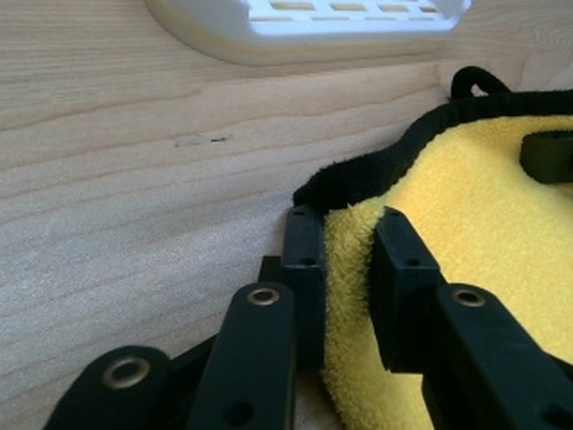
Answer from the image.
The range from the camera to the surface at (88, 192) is 10.2 centimetres.
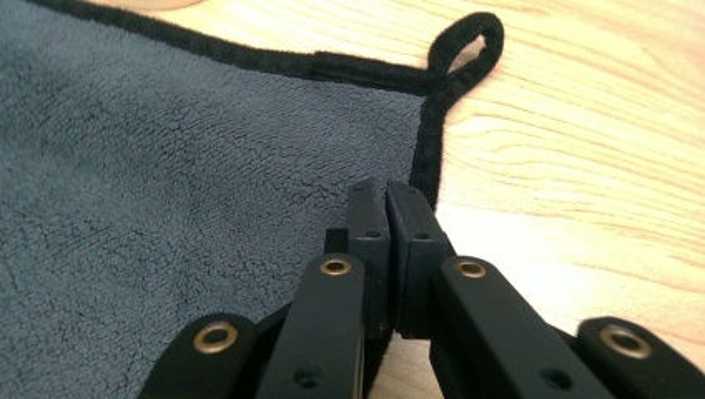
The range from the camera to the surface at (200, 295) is 8.8 centimetres.
